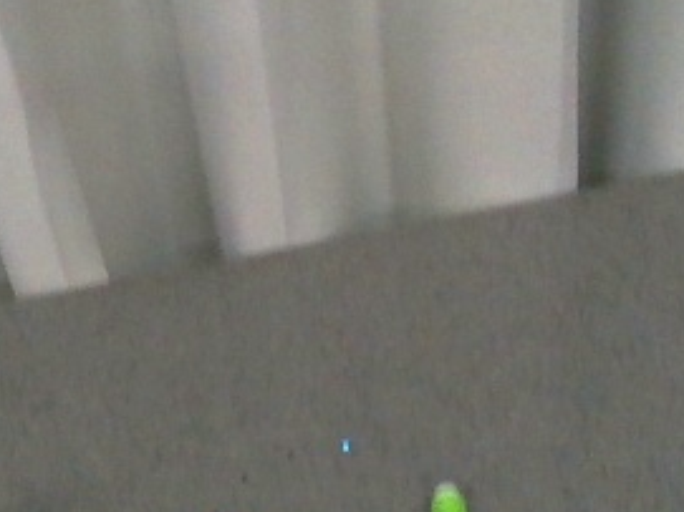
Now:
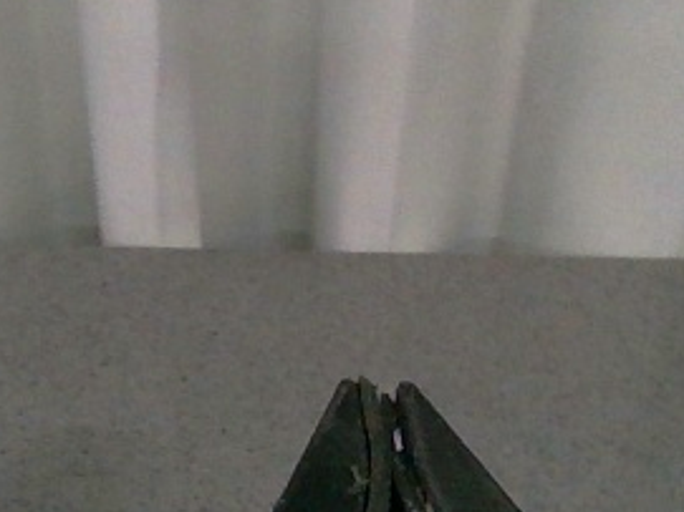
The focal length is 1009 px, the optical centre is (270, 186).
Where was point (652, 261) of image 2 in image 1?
[537, 201]
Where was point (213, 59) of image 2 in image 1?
[79, 97]
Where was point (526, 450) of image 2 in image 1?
[446, 407]
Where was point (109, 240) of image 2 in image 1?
[20, 292]
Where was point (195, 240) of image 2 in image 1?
[102, 274]
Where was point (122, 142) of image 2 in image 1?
[8, 195]
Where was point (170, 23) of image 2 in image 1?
[28, 73]
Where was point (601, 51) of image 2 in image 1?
[446, 15]
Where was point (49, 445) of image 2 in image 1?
out of view
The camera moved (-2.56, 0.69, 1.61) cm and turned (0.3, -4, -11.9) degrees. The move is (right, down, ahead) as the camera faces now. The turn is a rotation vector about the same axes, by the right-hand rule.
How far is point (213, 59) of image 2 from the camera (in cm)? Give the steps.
Same point in image 1: (79, 97)
Lens distortion: small
Corrected for the turn = (79, 97) rotated by (-0.3, 4, 11.9) degrees = (172, 73)
Parallax in x = 172 - 213 = -41 px
Pixels from centre = 172 - 270 = -98 px
Depth = (focal length * move right - pixels from centre * move ahead) / parallax = (1009 * (-2.56) - (-98) * 1.61) / (-41) = (-2583.04 - (-157.78)) / (-41) = -2425.26 / (-41) = 59.2 cm
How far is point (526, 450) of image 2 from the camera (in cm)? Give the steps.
Same point in image 1: (446, 407)
Lens distortion: small
Corrected for the turn = (446, 407) rotated by (-0.3, 4, 11.9) degrees = (468, 455)
Parallax in x = 468 - 526 = -58 px
Pixels from centre = 468 - 270 = 198 px
Depth = (focal length * move right - pixels from centre * move ahead) / parallax = (1009 * (-2.56) - 198 * 1.61) / (-58) = (-2583.04 - 318.78) / (-58) = -2901.82 / (-58) = 50.0 cm
